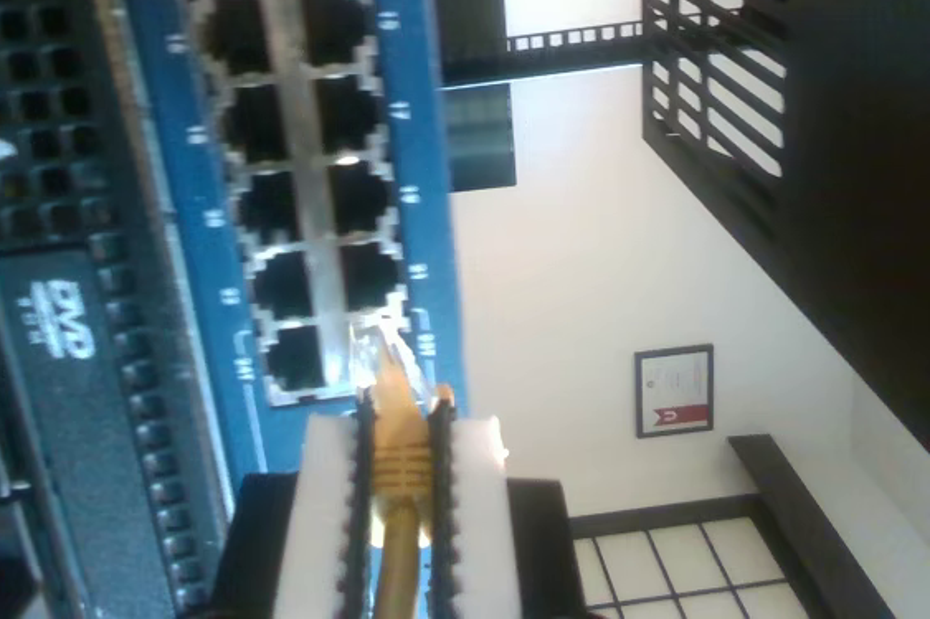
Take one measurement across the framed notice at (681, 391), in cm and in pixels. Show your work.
True size ≈ 29.6 cm
Opposite edges: (636, 391), (712, 391)
Size in the image = 712 - 636 = 76 px
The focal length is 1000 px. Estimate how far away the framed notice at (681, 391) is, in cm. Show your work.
Depth = focal length · true size / size in the image = 1000 · 29.6 / 76 = 389.5 cm
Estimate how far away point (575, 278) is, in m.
3.482
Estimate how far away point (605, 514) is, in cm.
398.7
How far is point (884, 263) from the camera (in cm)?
33.5
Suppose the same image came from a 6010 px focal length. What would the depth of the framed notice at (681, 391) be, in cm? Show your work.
Depth = focal length · true size / size in the image = 6010 · 29.6 / 76 = 2340.7 cm
